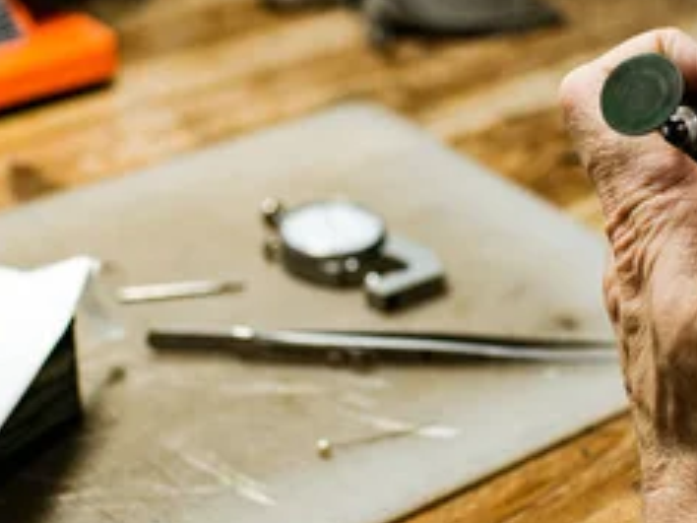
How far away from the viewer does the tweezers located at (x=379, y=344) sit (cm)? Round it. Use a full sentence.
The tweezers located at (x=379, y=344) appears at a camera distance of 77 cm.

